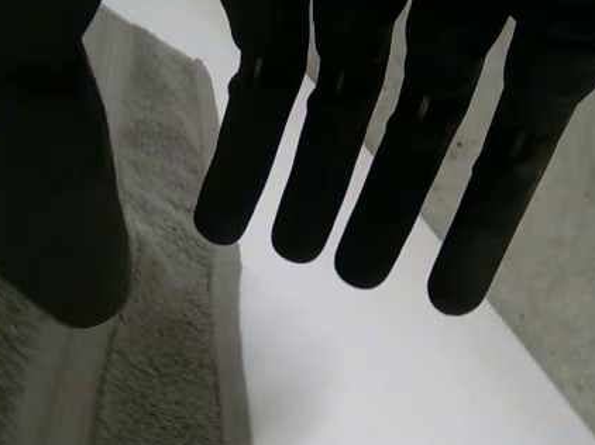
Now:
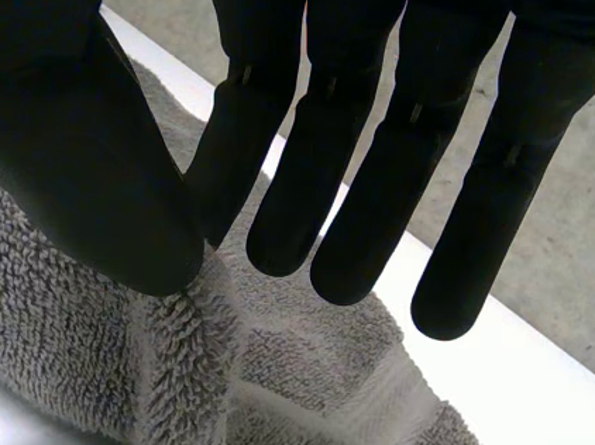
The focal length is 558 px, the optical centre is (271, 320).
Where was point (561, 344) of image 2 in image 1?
[497, 307]
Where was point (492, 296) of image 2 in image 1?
hidden
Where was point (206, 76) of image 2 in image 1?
out of view
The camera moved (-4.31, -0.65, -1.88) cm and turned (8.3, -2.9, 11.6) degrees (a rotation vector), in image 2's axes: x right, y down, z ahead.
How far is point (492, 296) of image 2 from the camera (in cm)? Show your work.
In image 1: hidden, so can't triangulate
Estimated depth ≈ 63.1 cm
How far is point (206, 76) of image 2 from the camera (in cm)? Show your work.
In image 1: out of view, so can't triangulate
Estimated depth ≈ 75.6 cm
